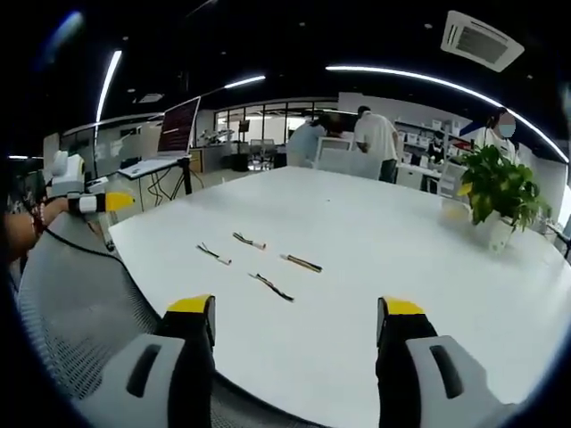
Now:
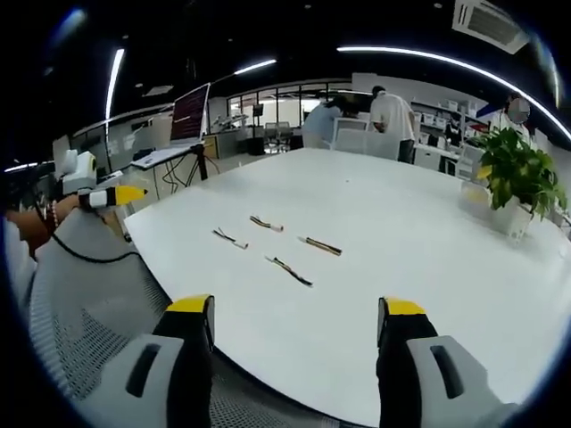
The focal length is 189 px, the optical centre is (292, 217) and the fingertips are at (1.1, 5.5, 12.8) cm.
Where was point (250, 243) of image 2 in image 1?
[233, 260]
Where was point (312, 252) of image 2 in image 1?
[294, 269]
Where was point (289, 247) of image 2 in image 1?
[271, 264]
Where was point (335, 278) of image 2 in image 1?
[317, 294]
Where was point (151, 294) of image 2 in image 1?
[135, 305]
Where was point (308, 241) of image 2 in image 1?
[290, 259]
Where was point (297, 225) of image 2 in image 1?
[279, 242]
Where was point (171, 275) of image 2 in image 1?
[155, 285]
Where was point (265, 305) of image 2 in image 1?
[248, 319]
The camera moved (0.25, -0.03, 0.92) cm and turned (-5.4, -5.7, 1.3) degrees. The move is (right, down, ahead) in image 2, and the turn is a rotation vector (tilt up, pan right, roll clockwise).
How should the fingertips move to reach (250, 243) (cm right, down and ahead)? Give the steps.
Match in image 1: (233, 260)
Lens distortion: small
Corrected for the turn = (233, 260) rotated by (5.4, 5.7, -1.3) degrees = (255, 242)
Disparity in x = 255 - 250 = 5 px, too small to triangulate
Depth by eye ≈ 33.5 cm
Right of the camera ≈ -7.6 cm
Down from the camera ≈ 4.9 cm
From the fingertips = (right, down, depth) - fingertips = (-7.6, 4.9, 33.5) - (1.1, 5.5, 12.8) = (-8.7, -0.6, 20.7) cm
Between the fingers? no
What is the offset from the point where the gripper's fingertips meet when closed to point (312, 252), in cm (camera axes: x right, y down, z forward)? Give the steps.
Match in image 1: (294, 269)
Lens distortion: small
Corrected for the turn = (294, 269) rotated by (5.4, 5.7, -1.3) degrees = (314, 250)
Disparity in x = 314 - 312 = 2 px, too small to triangulate
Depth by eye ≈ 31.1 cm
Right of the camera ≈ 3.4 cm
Down from the camera ≈ 6.0 cm
From the fingertips = (right, down, depth) - fingertips = (3.4, 6.0, 31.1) - (1.1, 5.5, 12.8) = (2.3, 0.5, 18.3) cm
Between the fingers? no
